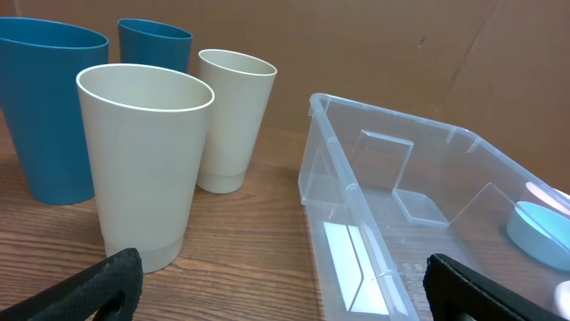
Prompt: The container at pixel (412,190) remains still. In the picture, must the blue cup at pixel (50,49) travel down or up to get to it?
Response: Down

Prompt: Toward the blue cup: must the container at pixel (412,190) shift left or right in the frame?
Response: Left

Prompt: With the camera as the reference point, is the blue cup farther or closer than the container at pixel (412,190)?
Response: Closer

